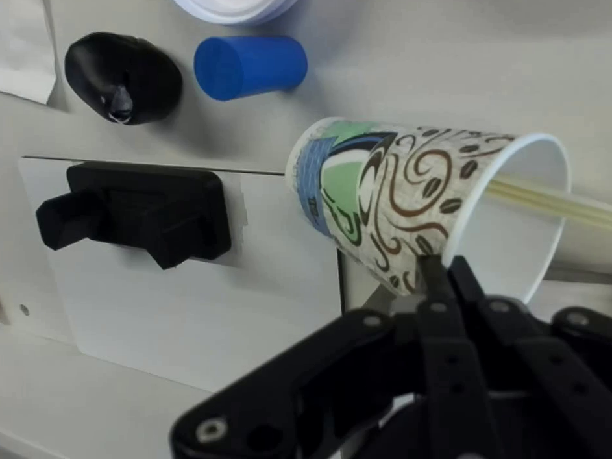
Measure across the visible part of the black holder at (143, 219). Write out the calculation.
Real size: about 13.0 cm
Opposite edges: (38, 208), (227, 222)
Size in the image = sqrt((227 - 38)^2 + (222 - 208)^2) = 190 px
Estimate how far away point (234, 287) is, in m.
0.360
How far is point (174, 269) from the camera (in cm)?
37.8
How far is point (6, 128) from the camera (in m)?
0.401
